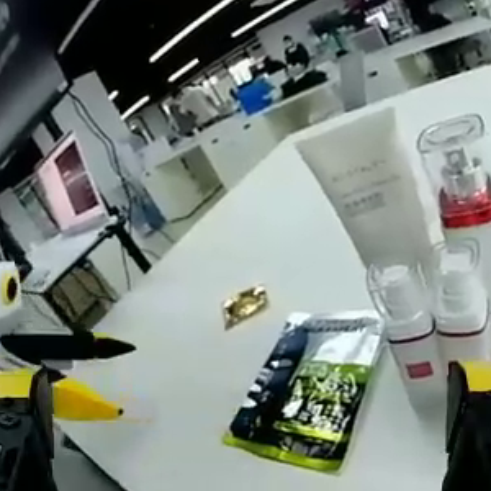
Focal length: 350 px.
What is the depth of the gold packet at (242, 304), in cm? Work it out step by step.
Actual size ≈ 6.5 cm
Edges: (222, 316), (265, 293)
Size in pixels = √((265 − 222)² + (316 − 293)²) = 49 px
Distance from the camera = focal length × actual size / size in pixels = 350 × 6.5 / 49 = 46.4 cm
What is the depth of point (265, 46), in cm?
519.6
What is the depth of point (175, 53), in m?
5.082
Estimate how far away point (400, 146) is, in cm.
17.6
